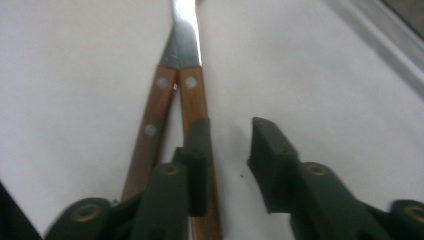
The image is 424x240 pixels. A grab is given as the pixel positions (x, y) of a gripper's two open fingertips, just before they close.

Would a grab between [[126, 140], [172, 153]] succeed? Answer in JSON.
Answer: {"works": true}

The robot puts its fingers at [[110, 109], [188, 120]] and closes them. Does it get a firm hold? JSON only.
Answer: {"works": false, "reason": "finger_hits_object"}

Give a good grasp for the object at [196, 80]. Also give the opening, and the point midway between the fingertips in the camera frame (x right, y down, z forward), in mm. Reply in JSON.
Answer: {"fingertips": [[112, 104], [241, 126]], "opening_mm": 77, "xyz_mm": [-21, -3, 127]}

